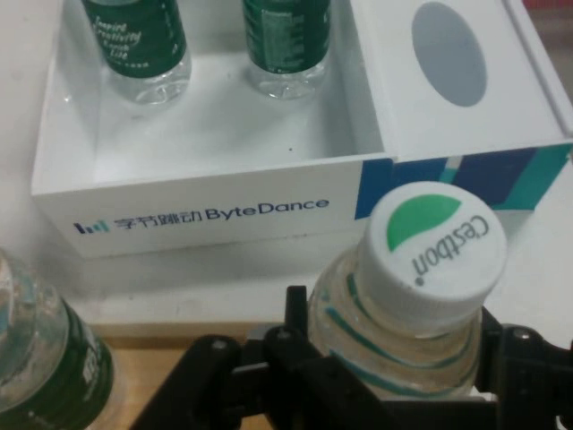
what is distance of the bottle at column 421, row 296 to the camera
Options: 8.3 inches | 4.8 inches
4.8 inches
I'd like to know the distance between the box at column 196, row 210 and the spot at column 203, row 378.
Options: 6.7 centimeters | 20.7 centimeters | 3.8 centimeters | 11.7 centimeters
20.7 centimeters
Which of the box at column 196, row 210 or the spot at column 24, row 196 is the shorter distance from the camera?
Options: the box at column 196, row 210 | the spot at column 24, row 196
the box at column 196, row 210
